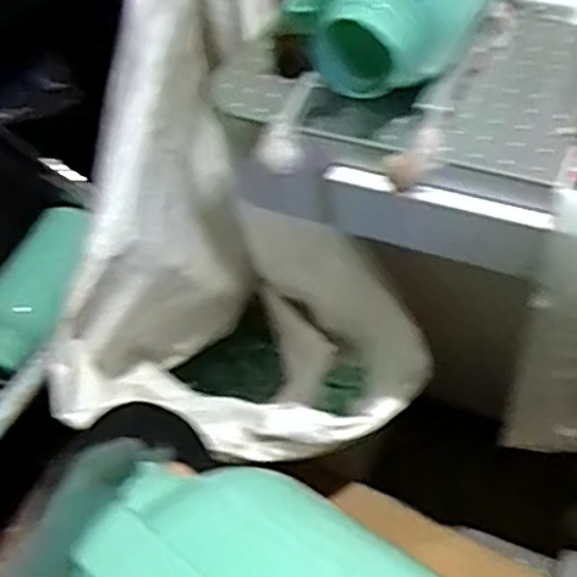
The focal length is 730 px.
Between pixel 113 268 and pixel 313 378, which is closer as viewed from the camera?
pixel 113 268

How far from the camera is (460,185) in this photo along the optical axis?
58.4 cm

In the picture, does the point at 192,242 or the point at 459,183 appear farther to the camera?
the point at 192,242

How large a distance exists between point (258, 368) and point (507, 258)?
69.3 centimetres

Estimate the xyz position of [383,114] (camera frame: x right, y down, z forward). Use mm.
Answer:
(83, -153, 638)

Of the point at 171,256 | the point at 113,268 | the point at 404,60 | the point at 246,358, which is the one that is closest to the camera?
the point at 404,60

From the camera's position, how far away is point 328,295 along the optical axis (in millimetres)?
1095

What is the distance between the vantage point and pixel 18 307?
984 mm

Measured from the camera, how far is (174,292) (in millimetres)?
1024

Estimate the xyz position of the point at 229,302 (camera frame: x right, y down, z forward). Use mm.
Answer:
(-93, 22, 1168)

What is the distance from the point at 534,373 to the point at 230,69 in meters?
0.42

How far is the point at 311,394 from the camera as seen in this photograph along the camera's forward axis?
3.526 ft

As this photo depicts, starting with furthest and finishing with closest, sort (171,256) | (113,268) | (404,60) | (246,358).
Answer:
(246,358)
(171,256)
(113,268)
(404,60)

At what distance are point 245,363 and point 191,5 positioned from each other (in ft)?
1.86

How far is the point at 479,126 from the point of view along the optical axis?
61.6cm

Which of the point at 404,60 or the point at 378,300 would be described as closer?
the point at 404,60

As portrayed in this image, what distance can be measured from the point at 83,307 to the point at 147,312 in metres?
0.13

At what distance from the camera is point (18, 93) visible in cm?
105.6

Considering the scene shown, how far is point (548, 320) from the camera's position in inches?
24.39

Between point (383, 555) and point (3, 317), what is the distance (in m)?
0.81

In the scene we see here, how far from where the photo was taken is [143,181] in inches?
36.52

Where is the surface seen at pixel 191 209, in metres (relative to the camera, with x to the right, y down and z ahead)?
(-0.143, -0.116, 1.087)

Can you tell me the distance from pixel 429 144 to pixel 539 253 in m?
0.13
